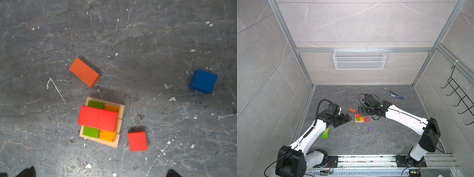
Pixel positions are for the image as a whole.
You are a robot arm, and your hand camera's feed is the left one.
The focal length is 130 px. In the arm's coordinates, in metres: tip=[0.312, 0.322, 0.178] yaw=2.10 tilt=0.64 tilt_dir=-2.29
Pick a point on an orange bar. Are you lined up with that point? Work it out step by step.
Orange bar: at (84, 72)
Spot straight below the gripper: (117, 140)
Gap right in the image ≈ -0.063 m
Gap up in the image ≈ 0.122 m
Image right, in the arm's axes = (cos(yaw), sin(yaw)) = (cos(2.10), sin(2.10)) = (-0.505, 0.863)
Image up, in the arm's axes = (-sin(yaw), cos(yaw)) = (-0.863, -0.505)
Move = gap right * image right + gap up * image up = -0.063 * (-0.505, 0.863) + 0.122 * (-0.863, -0.505) = (-0.073, -0.116) m
New position = tip + move = (0.312, 0.322) + (-0.073, -0.116) = (0.239, 0.206) m
Length of the move = sqrt((-0.073)^2 + (-0.116)^2) = 0.137 m
Lined up (within 0.02 m)? 0.137 >= 0.02, so no
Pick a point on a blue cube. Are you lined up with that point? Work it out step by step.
Blue cube: at (203, 81)
Spot straight below the gripper: (117, 140)
Gap right in the image ≈ 0.142 m
Gap up in the image ≈ 0.093 m
Image right, in the arm's axes = (cos(yaw), sin(yaw)) = (cos(2.10), sin(2.10)) = (-0.505, 0.863)
Image up, in the arm's axes = (-sin(yaw), cos(yaw)) = (-0.863, -0.505)
Move = gap right * image right + gap up * image up = 0.142 * (-0.505, 0.863) + 0.093 * (-0.863, -0.505) = (-0.152, 0.076) m
New position = tip + move = (0.312, 0.322) + (-0.152, 0.076) = (0.160, 0.398) m
Length of the move = sqrt((-0.152)^2 + 0.076^2) = 0.170 m
Lined up (within 0.02 m)? 0.170 >= 0.02, so no
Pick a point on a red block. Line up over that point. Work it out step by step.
Red block: at (98, 118)
Spot straight below the gripper: (117, 140)
Gap right in the image ≈ -0.025 m
Gap up in the image ≈ 0.038 m
Image right, in the arm's axes = (cos(yaw), sin(yaw)) = (cos(2.10), sin(2.10)) = (-0.505, 0.863)
Image up, in the arm's axes = (-sin(yaw), cos(yaw)) = (-0.863, -0.505)
Move = gap right * image right + gap up * image up = -0.025 * (-0.505, 0.863) + 0.038 * (-0.863, -0.505) = (-0.020, -0.041) m
New position = tip + move = (0.312, 0.322) + (-0.020, -0.041) = (0.292, 0.281) m
Length of the move = sqrt((-0.020)^2 + (-0.041)^2) = 0.046 m
Lined up before the move (within 0.02 m)? 0.046 >= 0.02, so no
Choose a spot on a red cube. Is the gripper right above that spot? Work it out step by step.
Red cube: at (138, 141)
Spot straight below the gripper: (117, 140)
Gap right in the image ≈ 0.035 m
Gap up in the image ≈ -0.001 m
Image right, in the arm's axes = (cos(yaw), sin(yaw)) = (cos(2.10), sin(2.10)) = (-0.505, 0.863)
Image up, in the arm's axes = (-sin(yaw), cos(yaw)) = (-0.863, -0.505)
Move = gap right * image right + gap up * image up = 0.035 * (-0.505, 0.863) + (-0.001) * (-0.863, -0.505) = (-0.017, 0.031) m
New position = tip + move = (0.312, 0.322) + (-0.017, 0.031) = (0.295, 0.353) m
Length of the move = sqrt((-0.017)^2 + 0.031^2) = 0.035 m
Lined up (within 0.02 m)? 0.035 >= 0.02, so no
